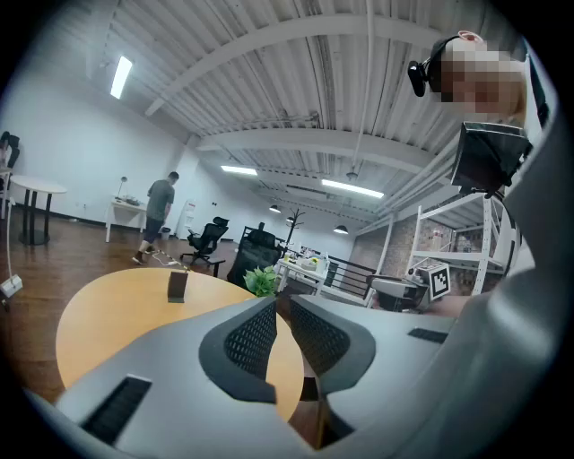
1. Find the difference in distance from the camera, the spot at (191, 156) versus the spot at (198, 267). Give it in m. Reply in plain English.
It's 0.77 m farther away.
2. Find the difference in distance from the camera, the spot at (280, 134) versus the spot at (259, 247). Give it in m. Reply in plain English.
It's 0.68 m farther away.
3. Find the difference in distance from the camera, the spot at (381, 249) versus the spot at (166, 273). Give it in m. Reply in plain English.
It's 2.97 m farther away.
